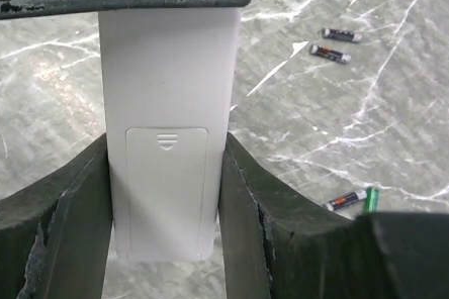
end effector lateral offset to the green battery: Right 7.2 inches.
